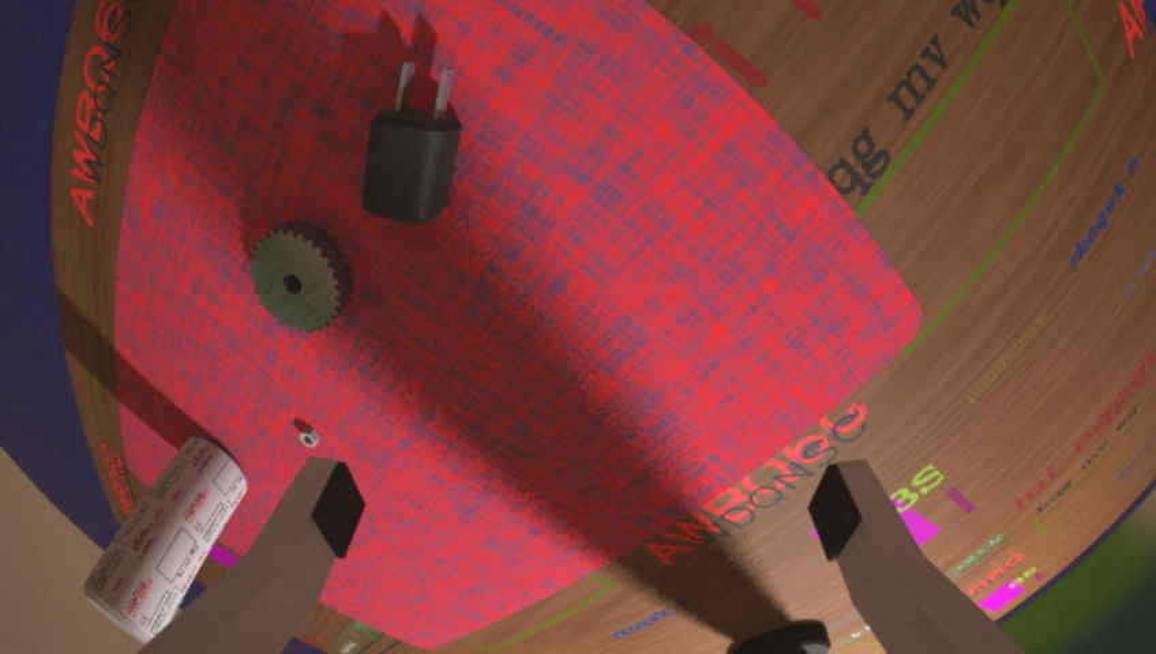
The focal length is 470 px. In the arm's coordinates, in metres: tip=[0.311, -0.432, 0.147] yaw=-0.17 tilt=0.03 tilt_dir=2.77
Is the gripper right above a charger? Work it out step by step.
Charger: pixel (411, 157)
Where the gripper would land: (594, 286)
Gap right in the image ≈ -0.052 m
Gap up in the image ≈ 0.053 m
Image right, in the arm's axes = (cos(yaw), sin(yaw)) = (cos(-0.17), sin(-0.17)) = (0.986, -0.169)
Image up, in the arm's axes = (-sin(yaw), cos(yaw)) = (0.169, 0.986)
Move = gap right × image right + gap up × image up = -0.052 × (0.986, -0.169) + 0.053 × (0.169, 0.986) = (-0.042, 0.061) m
Target = tip + move = (0.311, -0.432) + (-0.042, 0.061) = (0.269, -0.371) m
Distance to move = √((-0.042)² + 0.061²) = 0.074 m
Lined up (within 0.02 m)? 0.074 ≥ 0.02, so no
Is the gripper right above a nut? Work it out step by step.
Nut: pixel (310, 436)
Where the gripper would land: (594, 286)
Gap right in the image ≈ -0.143 m
Gap up in the image ≈ -0.081 m
Image right, in the arm's axes = (cos(yaw), sin(yaw)) = (cos(-0.17), sin(-0.17)) = (0.986, -0.169)
Image up, in the arm's axes = (-sin(yaw), cos(yaw)) = (0.169, 0.986)
Move = gap right × image right + gap up × image up = -0.143 × (0.986, -0.169) + (-0.081) × (0.169, 0.986) = (-0.155, -0.056) m
Target = tip + move = (0.311, -0.432) + (-0.155, -0.056) = (0.156, -0.488) m
Distance to move = √((-0.155)² + (-0.056)²) = 0.165 m
Lined up (within 0.02 m)? 0.165 ≥ 0.02, so no
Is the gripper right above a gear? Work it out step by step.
Gear: pixel (312, 269)
Where the gripper would land: (594, 286)
Gap right in the image ≈ -0.104 m
Gap up in the image ≈ 0.014 m
Image right, in the arm's axes = (cos(yaw), sin(yaw)) = (cos(-0.17), sin(-0.17)) = (0.986, -0.169)
Image up, in the arm's axes = (-sin(yaw), cos(yaw)) = (0.169, 0.986)
Move = gap right × image right + gap up × image up = -0.104 × (0.986, -0.169) + 0.014 × (0.169, 0.986) = (-0.100, 0.031) m
Target = tip + move = (0.311, -0.432) + (-0.100, 0.031) = (0.211, -0.401) m
Distance to move = √((-0.100)² + 0.031²) = 0.105 m
Lined up (within 0.02 m)? 0.105 ≥ 0.02, so no
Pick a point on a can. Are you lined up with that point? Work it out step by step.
Can: pixel (166, 538)
Where the gripper would land: (594, 286)
Gap right in the image ≈ -0.225 m
Gap up in the image ≈ -0.110 m
Image right, in the arm's axes = (cos(yaw), sin(yaw)) = (cos(-0.17), sin(-0.17)) = (0.986, -0.169)
Image up, in the arm's axes = (-sin(yaw), cos(yaw)) = (0.169, 0.986)
Move = gap right × image right + gap up × image up = -0.225 × (0.986, -0.169) + (-0.110) × (0.169, 0.986) = (-0.240, -0.070) m
Target = tip + move = (0.311, -0.432) + (-0.240, -0.070) = (0.071, -0.502) m
Distance to move = √((-0.240)² + (-0.070)²) = 0.250 m
Lined up (within 0.02 m)? 0.250 ≥ 0.02, so no
